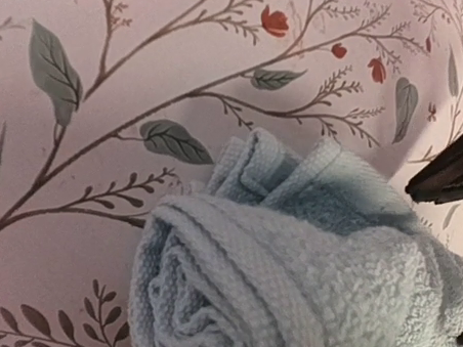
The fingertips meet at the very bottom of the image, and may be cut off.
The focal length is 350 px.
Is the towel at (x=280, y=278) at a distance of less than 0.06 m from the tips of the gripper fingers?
yes
